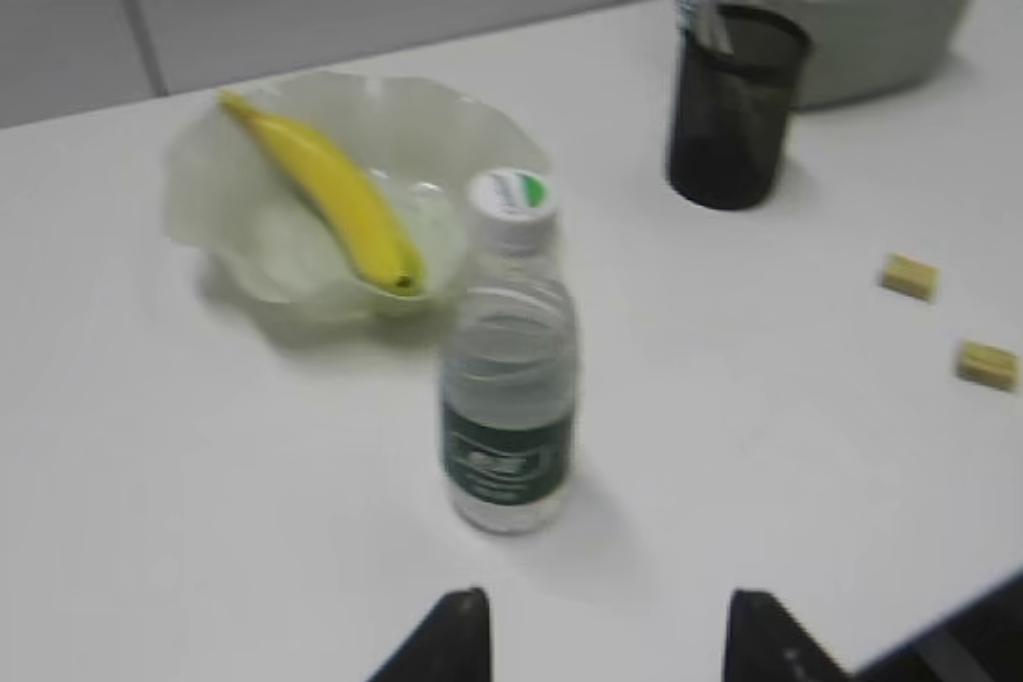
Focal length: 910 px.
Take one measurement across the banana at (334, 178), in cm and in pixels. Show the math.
Physical span: about 3.4 cm
Edge pixels: (310, 199), (354, 163)
Apparent span = sqrt((354 - 310)^2 + (199 - 163)^2) = 57 px
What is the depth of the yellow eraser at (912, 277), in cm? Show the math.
Physical span: about 3.0 cm
Edge pixels: (885, 269), (934, 285)
Apparent span = sqrt((934 - 885)^2 + (285 - 269)^2) = 52 px
Distance = focal length * physical span / apparent span = 910 * 3.0 / 52 = 52.5 cm
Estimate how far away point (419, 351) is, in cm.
49.5
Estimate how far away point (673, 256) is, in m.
0.568
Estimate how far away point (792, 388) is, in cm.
50.0
